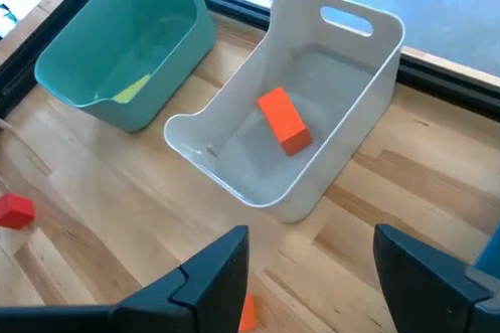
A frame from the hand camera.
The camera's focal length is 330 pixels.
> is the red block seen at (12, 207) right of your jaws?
Nope
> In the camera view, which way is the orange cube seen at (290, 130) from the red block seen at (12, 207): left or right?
Right
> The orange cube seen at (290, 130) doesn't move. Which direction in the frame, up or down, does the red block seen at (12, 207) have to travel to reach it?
Up
